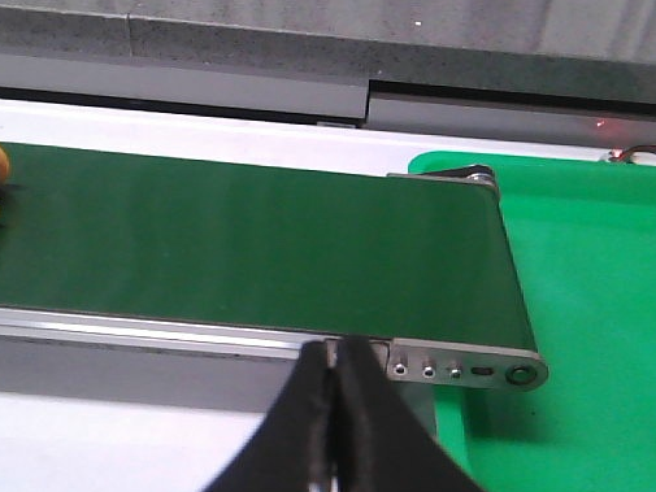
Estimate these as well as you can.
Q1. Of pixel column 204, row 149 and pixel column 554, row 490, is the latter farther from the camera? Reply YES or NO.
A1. NO

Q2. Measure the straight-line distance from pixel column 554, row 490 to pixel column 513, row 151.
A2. 0.356 meters

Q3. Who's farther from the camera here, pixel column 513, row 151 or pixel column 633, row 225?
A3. pixel column 513, row 151

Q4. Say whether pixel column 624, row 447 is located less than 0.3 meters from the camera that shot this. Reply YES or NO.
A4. NO

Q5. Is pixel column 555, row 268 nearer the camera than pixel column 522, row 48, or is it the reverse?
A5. pixel column 555, row 268

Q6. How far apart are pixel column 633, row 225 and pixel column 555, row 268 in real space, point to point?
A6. 0.103 meters

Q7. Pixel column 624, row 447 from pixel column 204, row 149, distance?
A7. 0.405 meters

